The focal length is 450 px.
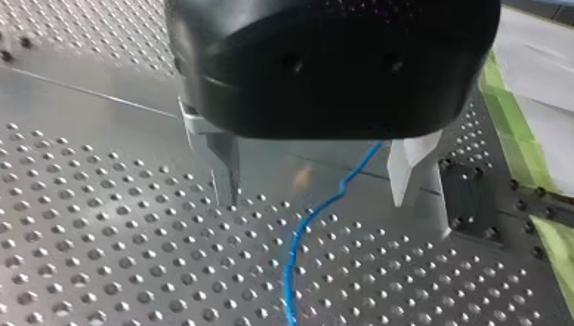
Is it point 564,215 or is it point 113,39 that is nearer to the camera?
point 564,215

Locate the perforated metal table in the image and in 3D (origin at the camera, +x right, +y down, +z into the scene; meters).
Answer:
(76, 225), at (-0.139, 0.042, 0.296)

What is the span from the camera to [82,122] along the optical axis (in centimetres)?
37.0

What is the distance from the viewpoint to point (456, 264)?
35.2 centimetres

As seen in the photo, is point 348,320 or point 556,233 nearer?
point 348,320

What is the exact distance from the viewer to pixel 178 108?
41.5 cm

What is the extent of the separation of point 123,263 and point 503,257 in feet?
0.969

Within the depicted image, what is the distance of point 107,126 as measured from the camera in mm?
373

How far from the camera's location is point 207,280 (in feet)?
0.937

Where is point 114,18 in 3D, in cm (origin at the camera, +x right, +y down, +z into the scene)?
(-19.5, -16.3, 51.2)

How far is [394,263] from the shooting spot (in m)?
0.339

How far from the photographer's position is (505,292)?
341 millimetres

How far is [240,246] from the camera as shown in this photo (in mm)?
312

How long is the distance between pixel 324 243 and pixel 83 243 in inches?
6.50

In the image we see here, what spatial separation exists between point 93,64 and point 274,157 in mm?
200

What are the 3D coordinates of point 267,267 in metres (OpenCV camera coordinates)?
(-0.014, 0.071, 0.305)

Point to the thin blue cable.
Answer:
(301,228)

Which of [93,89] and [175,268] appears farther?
[93,89]

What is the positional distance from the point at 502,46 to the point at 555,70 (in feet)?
0.312
